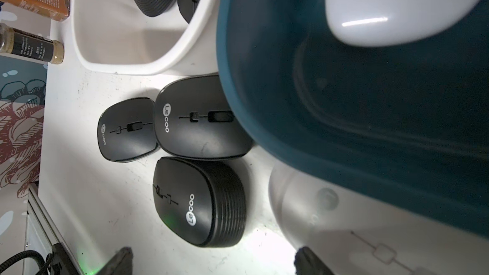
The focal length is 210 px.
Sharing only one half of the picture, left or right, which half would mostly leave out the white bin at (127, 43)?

right

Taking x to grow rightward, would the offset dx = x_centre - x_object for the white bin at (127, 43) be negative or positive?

positive

